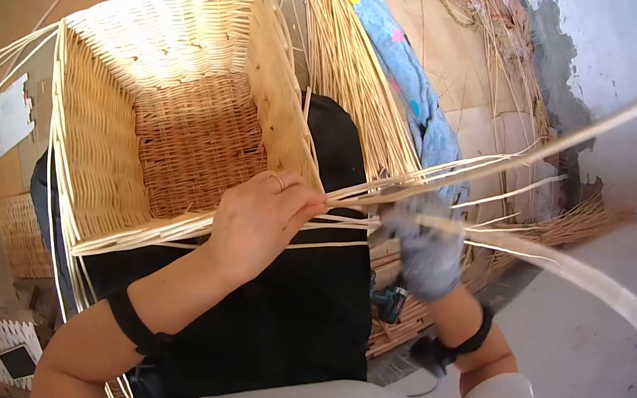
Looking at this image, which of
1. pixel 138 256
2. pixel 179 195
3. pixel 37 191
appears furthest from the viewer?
pixel 179 195

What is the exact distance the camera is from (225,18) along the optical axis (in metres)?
0.36

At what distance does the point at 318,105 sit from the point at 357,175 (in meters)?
0.11

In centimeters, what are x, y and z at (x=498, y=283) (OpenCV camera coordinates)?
(73.7, 34.6, 97.2)

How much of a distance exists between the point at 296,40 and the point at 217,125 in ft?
1.38

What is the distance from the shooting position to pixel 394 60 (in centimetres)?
80.8

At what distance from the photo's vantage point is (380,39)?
796 millimetres

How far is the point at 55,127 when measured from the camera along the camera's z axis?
21.9cm

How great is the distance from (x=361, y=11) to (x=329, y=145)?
0.67 metres

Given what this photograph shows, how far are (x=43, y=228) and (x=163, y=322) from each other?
223 mm

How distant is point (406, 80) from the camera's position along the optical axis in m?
0.82

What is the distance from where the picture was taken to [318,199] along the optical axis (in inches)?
11.01

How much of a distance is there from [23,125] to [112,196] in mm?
607

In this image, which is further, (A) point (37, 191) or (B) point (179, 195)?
(B) point (179, 195)

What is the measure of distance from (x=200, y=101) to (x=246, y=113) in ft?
0.33

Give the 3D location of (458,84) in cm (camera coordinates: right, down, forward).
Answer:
(55.5, -41.6, 96.3)

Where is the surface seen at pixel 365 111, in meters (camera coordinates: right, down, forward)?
(0.139, -0.244, 0.799)

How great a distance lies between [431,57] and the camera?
934 mm

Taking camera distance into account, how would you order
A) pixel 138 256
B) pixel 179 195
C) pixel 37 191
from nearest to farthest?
pixel 37 191 < pixel 138 256 < pixel 179 195

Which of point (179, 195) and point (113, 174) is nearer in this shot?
point (113, 174)

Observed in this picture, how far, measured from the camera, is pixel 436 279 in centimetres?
24.7

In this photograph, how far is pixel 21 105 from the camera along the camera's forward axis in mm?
481
